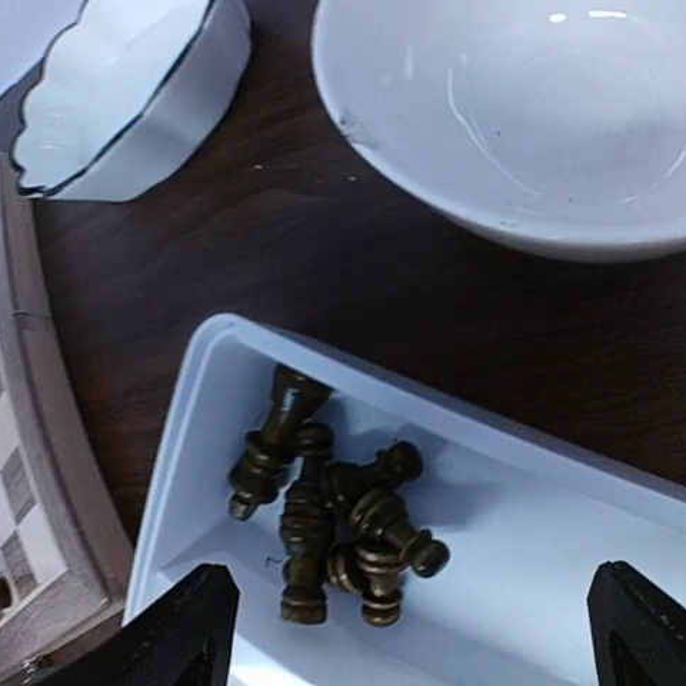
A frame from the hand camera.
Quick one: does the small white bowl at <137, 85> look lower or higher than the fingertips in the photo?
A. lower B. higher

B

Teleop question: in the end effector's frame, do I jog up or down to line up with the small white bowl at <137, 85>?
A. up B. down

A

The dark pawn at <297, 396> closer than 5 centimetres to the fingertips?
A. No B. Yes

A

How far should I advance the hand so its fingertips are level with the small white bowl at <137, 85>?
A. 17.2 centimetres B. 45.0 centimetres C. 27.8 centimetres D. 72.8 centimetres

A

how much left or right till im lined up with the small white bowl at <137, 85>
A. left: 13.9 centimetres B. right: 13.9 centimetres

A

